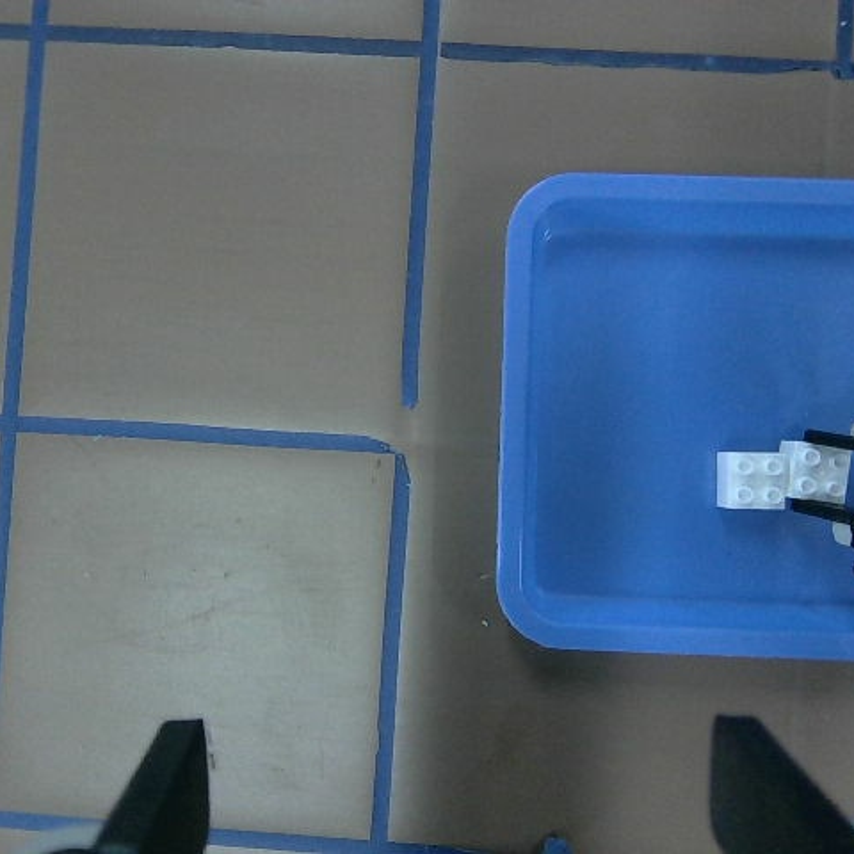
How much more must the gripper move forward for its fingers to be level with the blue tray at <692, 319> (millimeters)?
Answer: 341 millimeters.
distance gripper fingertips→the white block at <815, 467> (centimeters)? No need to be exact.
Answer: 38 centimeters.
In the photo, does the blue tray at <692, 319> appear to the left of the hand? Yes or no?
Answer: No.
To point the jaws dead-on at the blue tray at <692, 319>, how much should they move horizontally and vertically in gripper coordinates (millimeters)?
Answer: 158 millimeters to the right; 85 millimeters up.
